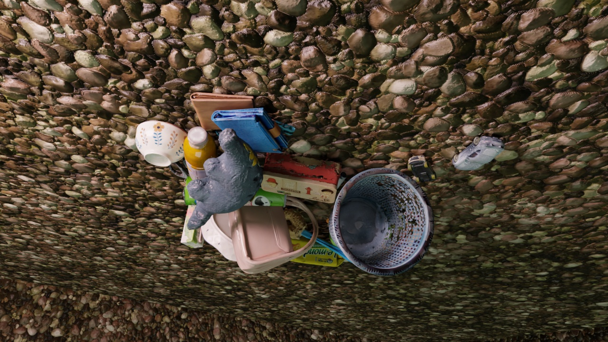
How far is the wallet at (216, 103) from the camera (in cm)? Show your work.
Edge pixels: (191, 102), (254, 107)
True size across the line of sight ≈ 11.8 cm
Size in the image = √((254 − 191)² + (107 − 102)²) = 63 px
Focal length ≈ 440 px
Distance from the camera = focal length × true size ÷ size in the image = 440 × 11.8 ÷ 63 = 82.4 cm
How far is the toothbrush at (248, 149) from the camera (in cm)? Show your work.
Edge pixels: (222, 130), (260, 167)
True size across the line of sight ≈ 11.5 cm
Size in the image = √((260 − 222)² + (167 − 130)²) = 53 px
Distance from the camera = focal length × true size ÷ size in the image = 440 × 11.5 ÷ 53 = 95.5 cm
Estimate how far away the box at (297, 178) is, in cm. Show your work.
Edge pixels: (263, 166), (342, 180)
True size across the line of sight ≈ 17.7 cm
Size in the image = √((342 − 263)² + (180 − 166)²) = 80 px
Distance from the camera = focal length × true size ÷ size in the image = 440 × 17.7 ÷ 80 = 97.3 cm
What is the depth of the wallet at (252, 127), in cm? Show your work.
Edge pixels: (214, 111), (281, 153)
True size across the line of sight ≈ 14.9 cm
Size in the image = √((281 − 214)² + (153 − 111)²) = 79 px
Distance from the camera = focal length × true size ÷ size in the image = 440 × 14.9 ÷ 79 = 83.0 cm
